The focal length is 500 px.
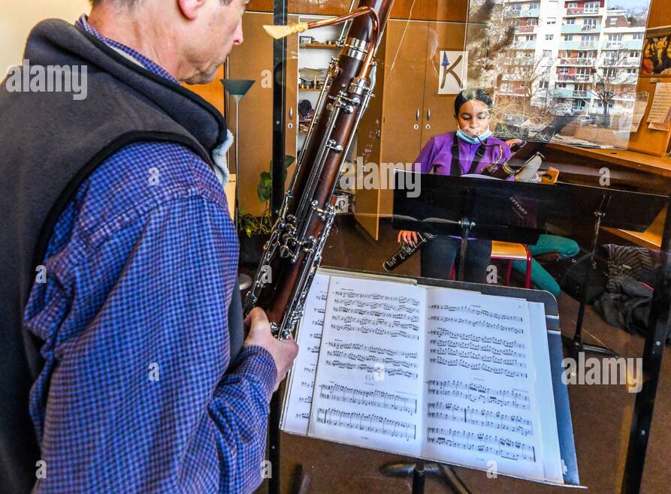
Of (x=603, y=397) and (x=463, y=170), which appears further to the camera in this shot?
(x=603, y=397)

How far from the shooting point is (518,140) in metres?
1.96

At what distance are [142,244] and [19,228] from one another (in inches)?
6.4

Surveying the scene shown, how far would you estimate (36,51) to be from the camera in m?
0.66

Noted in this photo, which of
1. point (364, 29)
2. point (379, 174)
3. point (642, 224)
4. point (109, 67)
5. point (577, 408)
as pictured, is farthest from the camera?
point (379, 174)

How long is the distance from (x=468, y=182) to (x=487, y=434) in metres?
1.24

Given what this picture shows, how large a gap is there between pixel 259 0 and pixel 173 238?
16.9 feet

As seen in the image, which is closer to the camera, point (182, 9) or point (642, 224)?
point (182, 9)

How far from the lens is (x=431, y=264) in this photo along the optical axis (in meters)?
2.57

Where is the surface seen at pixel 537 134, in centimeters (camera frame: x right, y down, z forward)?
(82, -46, 194)

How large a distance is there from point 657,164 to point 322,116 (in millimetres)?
1405

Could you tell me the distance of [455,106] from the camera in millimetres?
2242

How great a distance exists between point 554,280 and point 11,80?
125 inches

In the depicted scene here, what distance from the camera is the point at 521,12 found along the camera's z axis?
75.1 inches

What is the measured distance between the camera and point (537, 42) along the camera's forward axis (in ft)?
6.29

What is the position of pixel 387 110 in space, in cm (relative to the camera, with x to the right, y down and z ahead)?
(32, -82, 296)

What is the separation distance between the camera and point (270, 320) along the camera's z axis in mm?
1133

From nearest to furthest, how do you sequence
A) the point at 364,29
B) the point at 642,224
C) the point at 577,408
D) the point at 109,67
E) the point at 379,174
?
the point at 109,67
the point at 364,29
the point at 642,224
the point at 577,408
the point at 379,174

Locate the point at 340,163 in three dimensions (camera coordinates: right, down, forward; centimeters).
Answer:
(1, -19, 111)

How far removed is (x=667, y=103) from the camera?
2.66 m

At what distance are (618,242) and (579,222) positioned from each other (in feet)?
1.10

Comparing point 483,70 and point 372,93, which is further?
point 483,70

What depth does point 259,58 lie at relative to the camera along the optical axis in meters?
5.11
